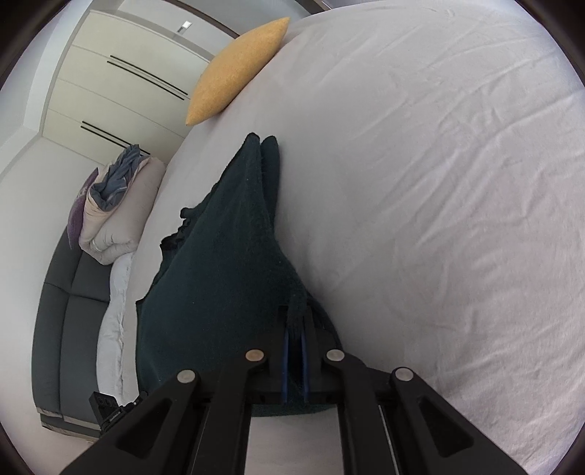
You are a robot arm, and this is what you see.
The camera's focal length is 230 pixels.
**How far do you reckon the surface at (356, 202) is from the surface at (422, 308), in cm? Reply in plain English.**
The Euclidean distance from the surface at (356, 202) to the surface at (422, 308) measures 7.3cm.

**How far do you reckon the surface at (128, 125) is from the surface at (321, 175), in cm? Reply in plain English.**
The Euclidean distance from the surface at (128, 125) to the surface at (321, 175) measures 265.5cm.

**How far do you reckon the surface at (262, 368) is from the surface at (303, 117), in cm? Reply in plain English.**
The Euclidean distance from the surface at (262, 368) to the surface at (303, 117) measures 22.7cm.

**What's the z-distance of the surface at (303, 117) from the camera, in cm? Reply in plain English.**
The depth at the surface at (303, 117) is 20.5cm.

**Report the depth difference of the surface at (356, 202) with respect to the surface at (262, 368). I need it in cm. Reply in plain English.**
The difference in camera distance, the surface at (356, 202) minus the surface at (262, 368), is 5.9cm.

